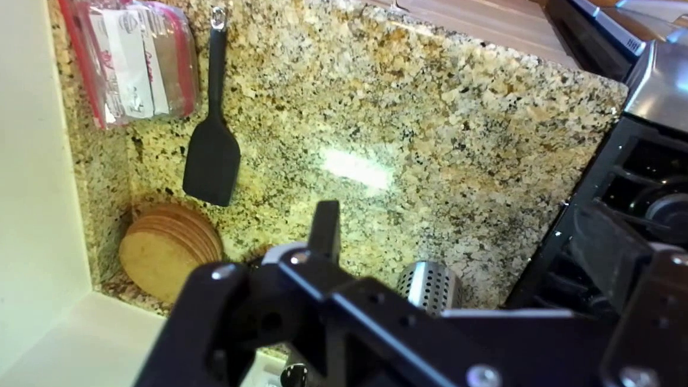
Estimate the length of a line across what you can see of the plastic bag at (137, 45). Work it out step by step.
Real span ≈ 16.1 cm
Endpoints: (79, 64), (188, 29)
Span in the image = √((188 - 79)² + (64 - 29)²) = 114 px
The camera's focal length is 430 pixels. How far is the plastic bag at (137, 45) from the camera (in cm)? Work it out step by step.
Distance from the camera = focal length × real span / span in the image = 430 × 16.1 / 114 = 60.7 cm
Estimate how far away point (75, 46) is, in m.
0.614
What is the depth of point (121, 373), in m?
0.767
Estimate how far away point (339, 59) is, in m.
0.637
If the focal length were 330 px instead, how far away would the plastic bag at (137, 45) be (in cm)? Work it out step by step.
Distance from the camera = focal length × real span / span in the image = 330 × 16.1 / 114 = 46.6 cm
